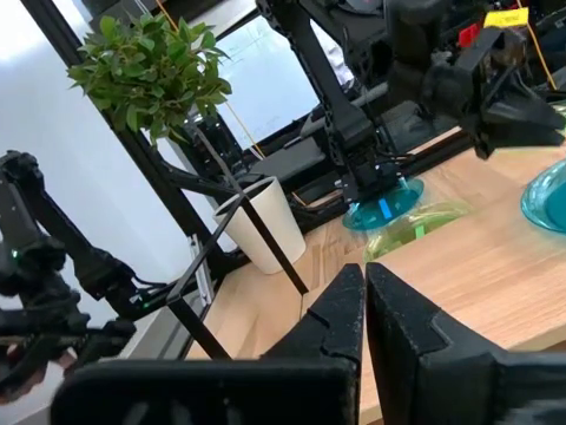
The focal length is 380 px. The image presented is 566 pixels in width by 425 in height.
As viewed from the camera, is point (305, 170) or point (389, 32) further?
point (305, 170)

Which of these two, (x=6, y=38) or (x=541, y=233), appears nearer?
(x=541, y=233)

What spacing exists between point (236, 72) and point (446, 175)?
2845 millimetres

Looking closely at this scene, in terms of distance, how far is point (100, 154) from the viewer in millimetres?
1489

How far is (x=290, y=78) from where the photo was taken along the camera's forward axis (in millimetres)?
3192

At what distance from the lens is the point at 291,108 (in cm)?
325.8

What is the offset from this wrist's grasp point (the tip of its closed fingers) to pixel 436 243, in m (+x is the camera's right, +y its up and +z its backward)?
(0.135, -0.013, -0.274)

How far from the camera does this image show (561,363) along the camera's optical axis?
1.28 inches

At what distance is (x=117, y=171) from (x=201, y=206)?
79.5cm

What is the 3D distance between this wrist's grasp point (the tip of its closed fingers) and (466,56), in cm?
31.8

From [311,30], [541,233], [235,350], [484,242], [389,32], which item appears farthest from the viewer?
[311,30]

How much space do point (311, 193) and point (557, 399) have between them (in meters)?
1.045

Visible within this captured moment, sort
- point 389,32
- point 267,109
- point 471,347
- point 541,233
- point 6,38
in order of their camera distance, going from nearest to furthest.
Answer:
point 471,347 → point 541,233 → point 389,32 → point 6,38 → point 267,109

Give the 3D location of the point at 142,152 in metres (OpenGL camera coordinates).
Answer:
(-0.263, 0.113, -0.764)

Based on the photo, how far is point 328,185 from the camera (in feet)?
3.469

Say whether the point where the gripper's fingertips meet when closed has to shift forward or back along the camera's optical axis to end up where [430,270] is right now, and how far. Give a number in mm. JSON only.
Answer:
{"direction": "forward", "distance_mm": 240}

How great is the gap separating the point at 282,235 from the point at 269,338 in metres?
0.207

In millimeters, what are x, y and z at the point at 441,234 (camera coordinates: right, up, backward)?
(169, -23, -391)

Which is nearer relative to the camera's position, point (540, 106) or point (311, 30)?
point (540, 106)

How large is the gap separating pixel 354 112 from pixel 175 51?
1.017ft

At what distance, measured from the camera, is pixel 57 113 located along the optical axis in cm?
147.5

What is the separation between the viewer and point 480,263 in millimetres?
313

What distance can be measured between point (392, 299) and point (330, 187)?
3.183 feet

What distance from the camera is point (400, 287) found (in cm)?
8.5

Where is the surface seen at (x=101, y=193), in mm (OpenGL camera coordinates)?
(-660, 72, -1501)

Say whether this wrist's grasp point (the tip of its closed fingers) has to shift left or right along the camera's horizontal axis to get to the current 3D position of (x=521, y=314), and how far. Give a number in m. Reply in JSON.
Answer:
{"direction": "right", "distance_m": 0.138}

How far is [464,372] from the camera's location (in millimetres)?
43
